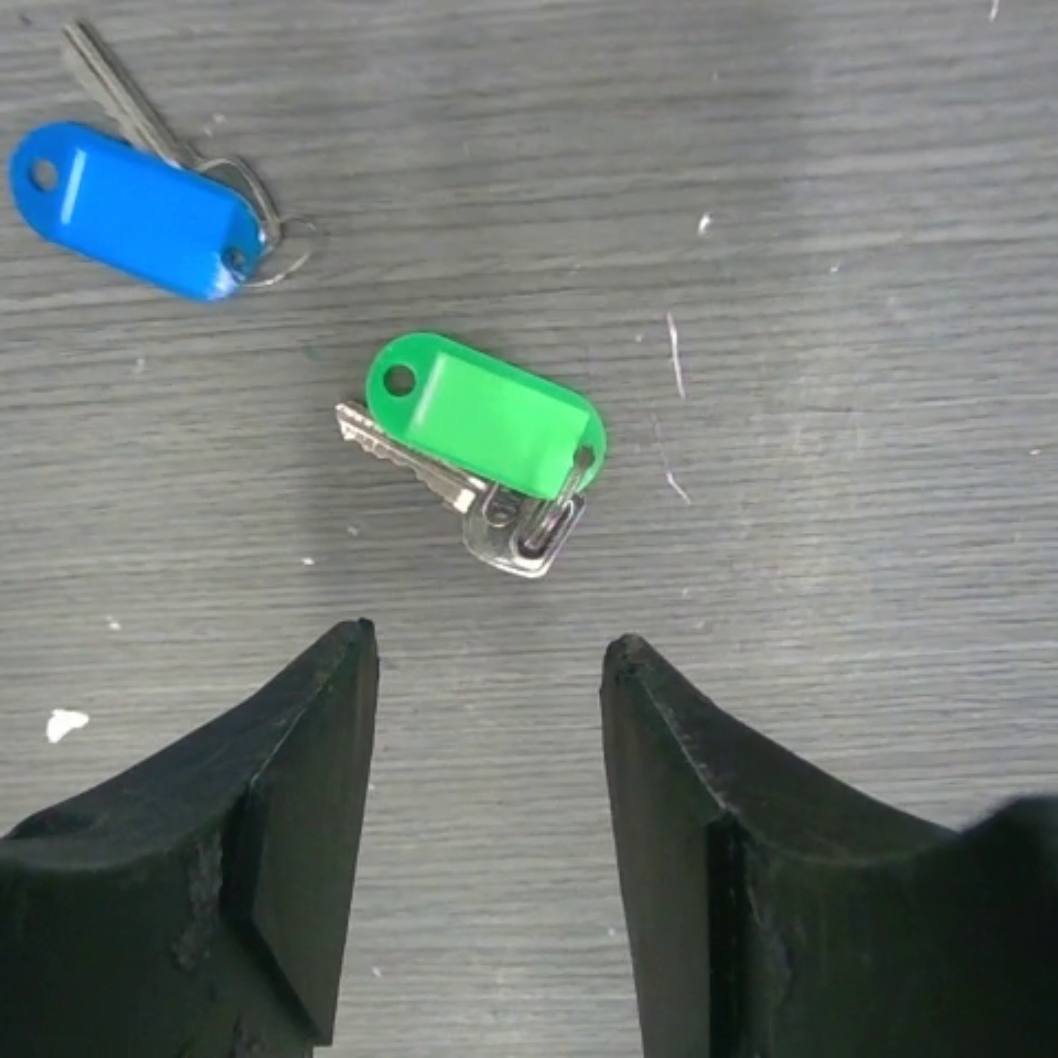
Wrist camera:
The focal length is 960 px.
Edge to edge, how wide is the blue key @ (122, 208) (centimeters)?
Close to 2.1 centimeters.

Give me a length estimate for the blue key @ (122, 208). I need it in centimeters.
I'd guess 4.9 centimeters.

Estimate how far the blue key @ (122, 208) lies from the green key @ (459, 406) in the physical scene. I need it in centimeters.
About 7.2 centimeters apart.

